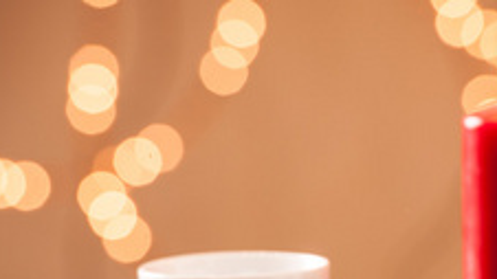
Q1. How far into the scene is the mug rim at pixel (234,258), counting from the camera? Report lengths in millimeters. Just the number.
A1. 873

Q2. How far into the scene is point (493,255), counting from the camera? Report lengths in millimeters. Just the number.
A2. 871

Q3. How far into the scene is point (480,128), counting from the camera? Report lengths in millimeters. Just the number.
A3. 861

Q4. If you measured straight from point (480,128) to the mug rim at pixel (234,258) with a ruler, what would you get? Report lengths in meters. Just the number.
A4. 0.128

